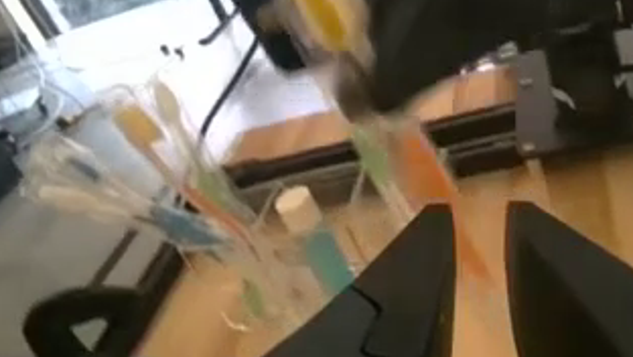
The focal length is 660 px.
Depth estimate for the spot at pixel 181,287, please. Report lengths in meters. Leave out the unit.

0.570

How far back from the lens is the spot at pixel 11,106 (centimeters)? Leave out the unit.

429.0

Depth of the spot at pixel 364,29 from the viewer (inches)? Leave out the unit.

6.9

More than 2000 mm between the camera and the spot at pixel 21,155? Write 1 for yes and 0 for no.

1

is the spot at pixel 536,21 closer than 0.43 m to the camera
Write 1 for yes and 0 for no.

1

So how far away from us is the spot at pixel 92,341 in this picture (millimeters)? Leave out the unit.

554

